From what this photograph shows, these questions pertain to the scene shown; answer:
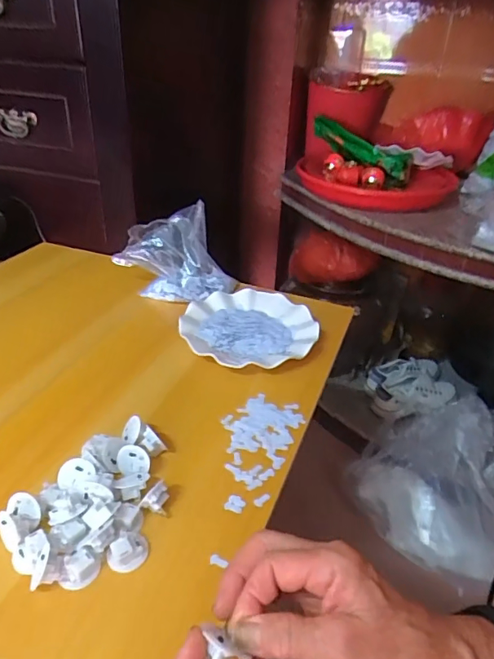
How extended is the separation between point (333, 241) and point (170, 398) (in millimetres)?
679

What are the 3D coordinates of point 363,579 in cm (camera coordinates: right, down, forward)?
(6.8, 14.4, 28.2)

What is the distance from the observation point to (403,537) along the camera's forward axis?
1.04m

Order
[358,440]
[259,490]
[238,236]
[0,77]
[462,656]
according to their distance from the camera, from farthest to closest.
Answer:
[238,236]
[358,440]
[0,77]
[259,490]
[462,656]

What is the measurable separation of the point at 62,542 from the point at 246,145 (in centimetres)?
109.6

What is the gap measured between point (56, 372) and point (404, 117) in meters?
1.12

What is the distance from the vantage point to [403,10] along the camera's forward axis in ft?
3.75

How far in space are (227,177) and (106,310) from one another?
79.5cm

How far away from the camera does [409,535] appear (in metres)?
1.04

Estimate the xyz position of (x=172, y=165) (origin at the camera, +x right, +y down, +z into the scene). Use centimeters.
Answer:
(-19.6, -43.0, 128.5)

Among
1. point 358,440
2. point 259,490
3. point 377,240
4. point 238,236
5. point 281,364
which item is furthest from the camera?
point 238,236

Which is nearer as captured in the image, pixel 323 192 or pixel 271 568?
pixel 271 568

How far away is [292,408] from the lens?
562mm

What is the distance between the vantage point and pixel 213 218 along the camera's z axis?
1.45 m

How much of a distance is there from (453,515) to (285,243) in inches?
30.42

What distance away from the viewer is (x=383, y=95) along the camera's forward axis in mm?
1215

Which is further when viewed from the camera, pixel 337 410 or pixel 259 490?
pixel 337 410

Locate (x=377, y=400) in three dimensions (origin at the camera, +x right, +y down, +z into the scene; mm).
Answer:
(335, 183, 1252)

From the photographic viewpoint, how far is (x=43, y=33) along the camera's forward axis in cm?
72.0

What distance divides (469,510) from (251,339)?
695 mm

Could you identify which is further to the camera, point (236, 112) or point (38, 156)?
point (236, 112)

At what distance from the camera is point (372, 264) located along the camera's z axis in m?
1.19

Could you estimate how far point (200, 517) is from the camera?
1.420 feet
